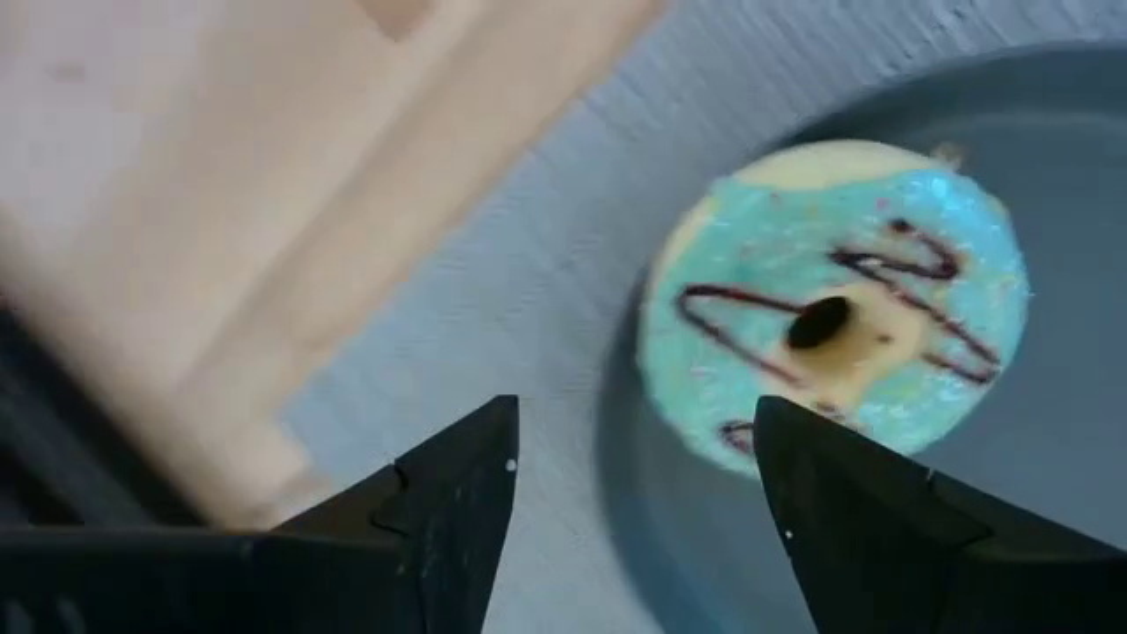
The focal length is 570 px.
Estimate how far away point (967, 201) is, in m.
0.112
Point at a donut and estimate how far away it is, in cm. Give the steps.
Position in the image: (835, 300)
Endpoints: (637, 334), (1025, 272)
Span in the image = √((1025 − 637)² + (334 − 272)²) = 393 px
Physical span ≈ 8.0 cm
Distance from the camera = focal length × physical span / span in the image = 570 × 8.0 / 393 = 11.6 cm
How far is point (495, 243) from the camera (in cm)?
17.3
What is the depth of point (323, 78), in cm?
17.1
